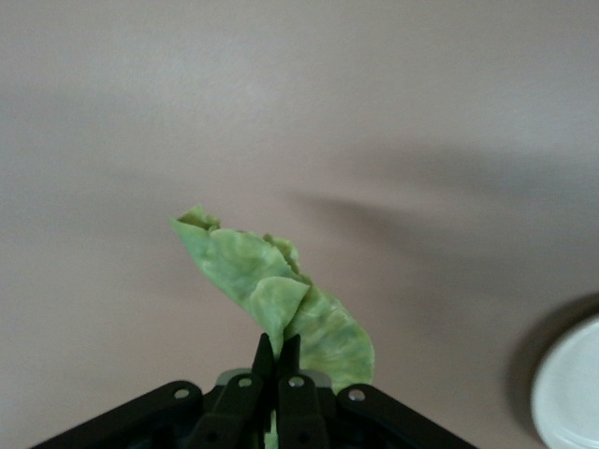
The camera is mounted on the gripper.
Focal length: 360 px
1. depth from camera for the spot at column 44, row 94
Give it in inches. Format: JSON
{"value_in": 13.2}
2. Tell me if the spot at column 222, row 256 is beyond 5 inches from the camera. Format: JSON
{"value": true}
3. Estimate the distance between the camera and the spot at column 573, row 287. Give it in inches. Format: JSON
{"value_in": 13.3}
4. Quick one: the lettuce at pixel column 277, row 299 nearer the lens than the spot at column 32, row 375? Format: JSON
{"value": true}
